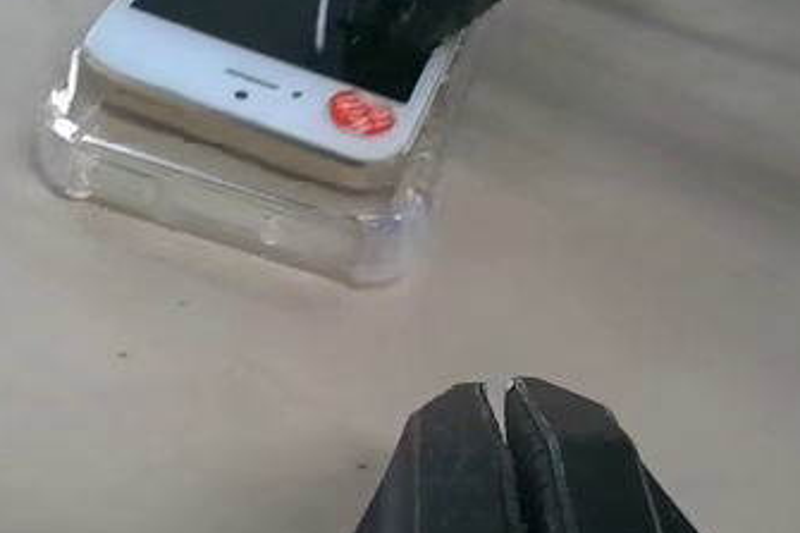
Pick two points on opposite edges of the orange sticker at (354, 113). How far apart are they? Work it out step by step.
Actual span ≈ 1.1 cm
Edges: (329, 101), (389, 131)
Apparent span = √((389 − 329)² + (131 − 101)²) = 67 px
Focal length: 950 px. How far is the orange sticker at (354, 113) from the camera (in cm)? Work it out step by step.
Distance = focal length × actual span / apparent span = 950 × 1.1 / 67 = 15.6 cm
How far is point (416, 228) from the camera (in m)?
0.146
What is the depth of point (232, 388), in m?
0.123
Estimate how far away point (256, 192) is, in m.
0.142
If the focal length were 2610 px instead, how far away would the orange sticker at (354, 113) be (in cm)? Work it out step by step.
Distance = focal length × actual span / apparent span = 2610 × 1.1 / 67 = 42.9 cm
